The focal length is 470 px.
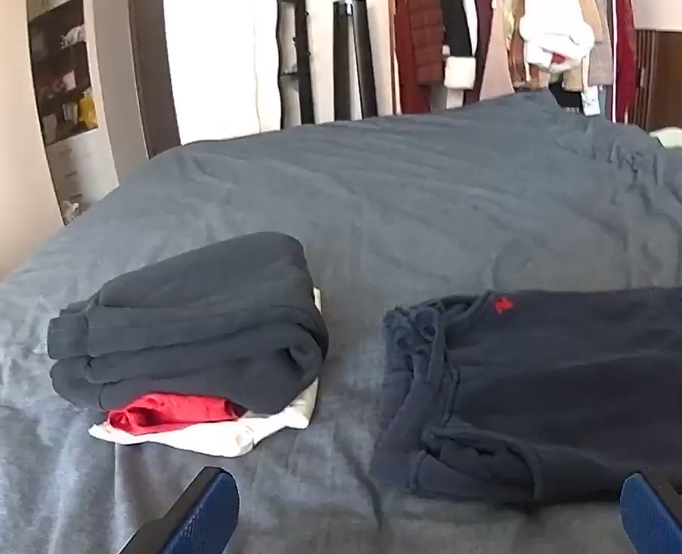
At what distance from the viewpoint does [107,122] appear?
10.151ft

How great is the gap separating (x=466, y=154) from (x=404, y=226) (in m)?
0.480

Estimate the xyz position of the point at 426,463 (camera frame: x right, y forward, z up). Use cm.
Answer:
(5.4, 28.3, -12.2)

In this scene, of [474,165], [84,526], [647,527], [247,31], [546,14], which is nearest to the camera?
[647,527]

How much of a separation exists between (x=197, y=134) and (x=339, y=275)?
6.058ft

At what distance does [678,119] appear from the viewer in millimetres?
1292

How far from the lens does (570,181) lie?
855 mm

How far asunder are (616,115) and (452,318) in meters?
1.653

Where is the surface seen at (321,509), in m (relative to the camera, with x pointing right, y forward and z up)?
(-0.017, 0.281, -0.151)

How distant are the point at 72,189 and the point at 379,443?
3.924m

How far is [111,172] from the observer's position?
10.622 feet

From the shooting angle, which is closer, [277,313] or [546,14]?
[277,313]

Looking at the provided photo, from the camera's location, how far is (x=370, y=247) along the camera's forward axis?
0.648 metres

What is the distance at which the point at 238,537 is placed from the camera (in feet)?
0.857

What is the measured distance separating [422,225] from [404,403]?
41.2 centimetres

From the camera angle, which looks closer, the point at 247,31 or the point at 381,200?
the point at 381,200

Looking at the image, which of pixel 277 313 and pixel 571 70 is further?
pixel 571 70

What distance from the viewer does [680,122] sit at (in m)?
1.284

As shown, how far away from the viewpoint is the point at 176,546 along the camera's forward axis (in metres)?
0.077

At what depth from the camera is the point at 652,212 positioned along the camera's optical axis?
666mm

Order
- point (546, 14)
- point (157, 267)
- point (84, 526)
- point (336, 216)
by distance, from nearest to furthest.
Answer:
point (84, 526) → point (157, 267) → point (336, 216) → point (546, 14)

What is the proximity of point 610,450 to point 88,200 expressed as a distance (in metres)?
3.927

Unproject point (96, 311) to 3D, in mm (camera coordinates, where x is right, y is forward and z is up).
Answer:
(-221, 378, -23)
